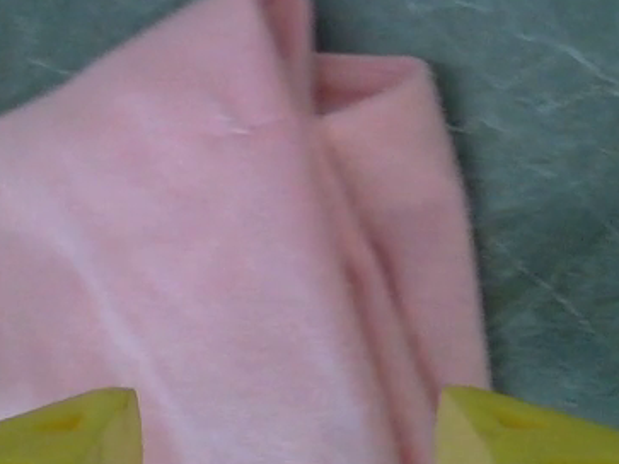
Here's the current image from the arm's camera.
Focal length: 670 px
Determine if the end effector, advanced 2.7 cm along its pointing direction, would still be short of the pink cloth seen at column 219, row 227. Return a boolean.

true

If you want to line up with the pink cloth, is it a left or a right move?

left

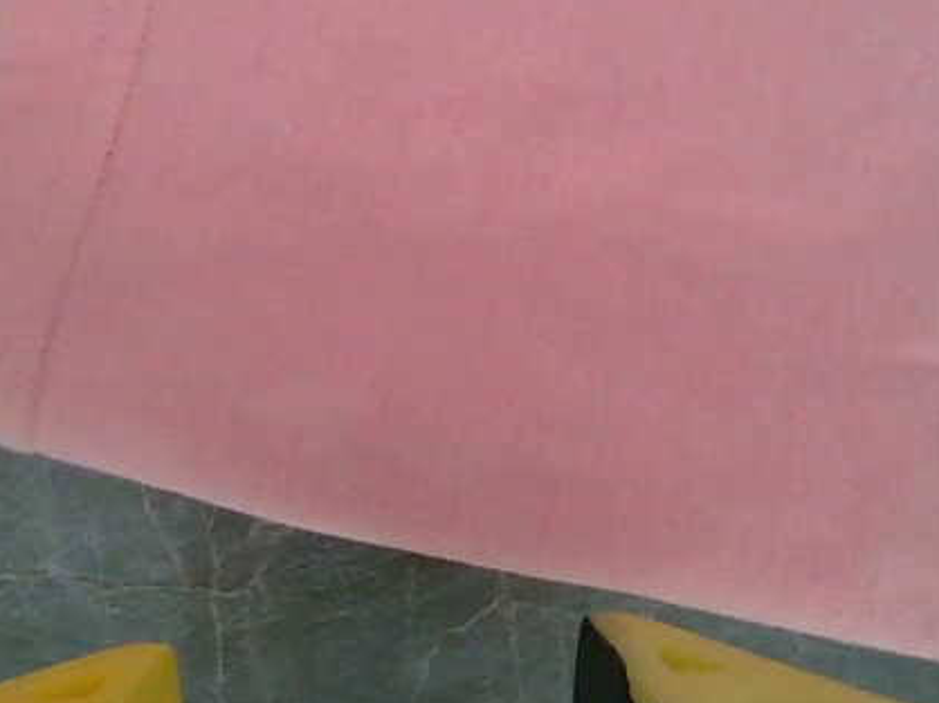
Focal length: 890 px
Determine if the end effector, advanced 10 cm along its pointing direction, would still be short of the pink fabric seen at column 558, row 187. Return a boolean.

false

If you want to line up with the pink fabric, is it a left or a right move?

right

